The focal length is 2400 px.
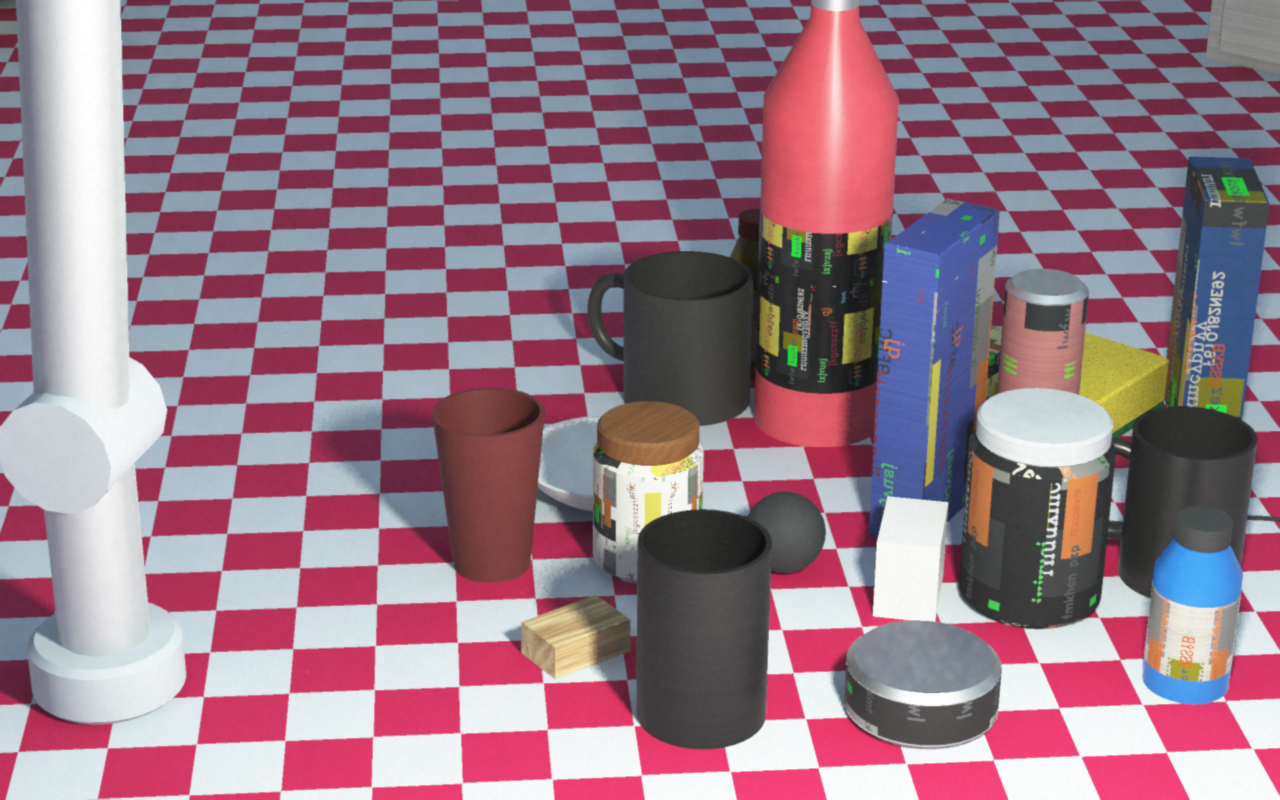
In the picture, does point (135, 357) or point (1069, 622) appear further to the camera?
point (135, 357)

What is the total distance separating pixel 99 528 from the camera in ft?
4.198

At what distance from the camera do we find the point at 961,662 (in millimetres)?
1312

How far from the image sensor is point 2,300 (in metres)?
1.843

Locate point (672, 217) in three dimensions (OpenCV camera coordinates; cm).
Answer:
(2.7, -15.3, 201.0)

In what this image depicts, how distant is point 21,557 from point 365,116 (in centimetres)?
84.9

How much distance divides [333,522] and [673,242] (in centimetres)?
53.0

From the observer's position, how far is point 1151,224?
2003 mm

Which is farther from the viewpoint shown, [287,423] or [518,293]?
[518,293]

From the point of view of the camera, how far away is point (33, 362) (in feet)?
4.106

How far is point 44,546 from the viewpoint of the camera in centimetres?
149.4

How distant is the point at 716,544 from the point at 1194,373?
44.8 centimetres

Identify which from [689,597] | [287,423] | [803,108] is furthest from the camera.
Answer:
[287,423]

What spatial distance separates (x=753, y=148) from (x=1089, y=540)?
0.851 metres

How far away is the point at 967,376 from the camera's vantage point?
4.917 ft

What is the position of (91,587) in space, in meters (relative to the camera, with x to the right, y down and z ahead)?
(-0.295, 0.101, 1.293)

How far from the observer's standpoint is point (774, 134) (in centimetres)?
155.2
